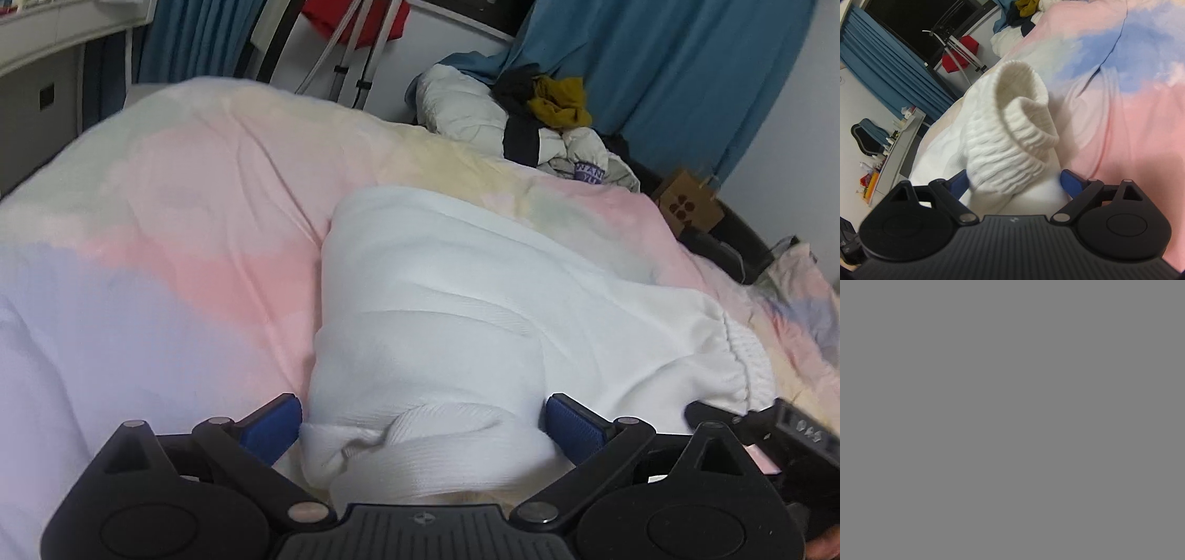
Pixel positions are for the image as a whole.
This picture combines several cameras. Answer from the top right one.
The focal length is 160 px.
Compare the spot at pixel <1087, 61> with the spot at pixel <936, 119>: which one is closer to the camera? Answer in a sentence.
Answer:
The spot at pixel <1087, 61> sits closer.
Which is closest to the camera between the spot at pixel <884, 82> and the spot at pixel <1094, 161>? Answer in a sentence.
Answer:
It looks like the spot at pixel <1094, 161> is nearer.
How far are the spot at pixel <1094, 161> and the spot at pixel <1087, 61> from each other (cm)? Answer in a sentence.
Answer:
The distance is about 18 cm.
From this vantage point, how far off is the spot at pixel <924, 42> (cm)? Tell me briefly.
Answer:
Depth: 141 cm.
